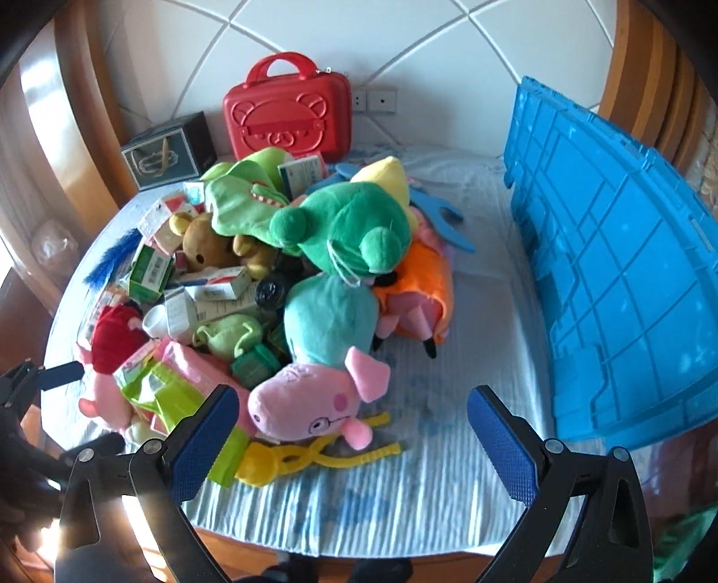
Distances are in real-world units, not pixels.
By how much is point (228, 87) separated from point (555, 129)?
0.729 metres

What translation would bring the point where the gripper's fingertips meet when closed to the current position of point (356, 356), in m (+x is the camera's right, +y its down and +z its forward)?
(0.001, 0.005, 0.090)

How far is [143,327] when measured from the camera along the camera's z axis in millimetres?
265

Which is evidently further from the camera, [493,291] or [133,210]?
[133,210]

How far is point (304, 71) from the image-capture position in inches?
16.88

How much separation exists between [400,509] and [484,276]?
339 mm

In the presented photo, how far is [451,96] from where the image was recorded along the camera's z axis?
58.0cm

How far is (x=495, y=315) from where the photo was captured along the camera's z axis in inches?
13.94

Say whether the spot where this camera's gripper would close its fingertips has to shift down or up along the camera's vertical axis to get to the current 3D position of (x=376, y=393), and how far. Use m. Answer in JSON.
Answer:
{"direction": "down", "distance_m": 0.037}

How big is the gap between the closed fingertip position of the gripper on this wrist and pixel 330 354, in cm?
9.6

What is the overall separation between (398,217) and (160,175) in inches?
28.45

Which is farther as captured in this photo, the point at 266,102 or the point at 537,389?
the point at 266,102

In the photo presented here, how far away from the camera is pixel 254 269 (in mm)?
299

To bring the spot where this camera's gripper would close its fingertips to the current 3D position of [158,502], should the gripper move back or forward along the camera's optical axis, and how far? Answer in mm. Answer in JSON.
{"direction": "back", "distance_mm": 88}

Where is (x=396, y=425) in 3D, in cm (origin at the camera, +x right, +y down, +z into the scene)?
(4.7, 13.3, 28.2)

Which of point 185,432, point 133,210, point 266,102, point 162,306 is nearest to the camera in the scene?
point 185,432

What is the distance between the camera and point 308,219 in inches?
9.32

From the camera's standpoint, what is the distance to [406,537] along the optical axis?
0.209 metres

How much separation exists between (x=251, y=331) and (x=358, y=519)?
22.6 centimetres

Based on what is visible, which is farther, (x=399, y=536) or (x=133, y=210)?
(x=133, y=210)

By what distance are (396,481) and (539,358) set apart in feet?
0.807

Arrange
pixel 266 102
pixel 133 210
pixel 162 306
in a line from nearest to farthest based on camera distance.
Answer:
pixel 162 306
pixel 266 102
pixel 133 210

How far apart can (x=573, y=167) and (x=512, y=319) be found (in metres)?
0.225

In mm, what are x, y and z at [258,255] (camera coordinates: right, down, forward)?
(-110, -56, 306)

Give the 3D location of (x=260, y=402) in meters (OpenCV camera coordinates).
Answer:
(-0.069, 0.072, 0.188)

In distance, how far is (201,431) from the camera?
74 millimetres

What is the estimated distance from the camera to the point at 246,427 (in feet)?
0.716
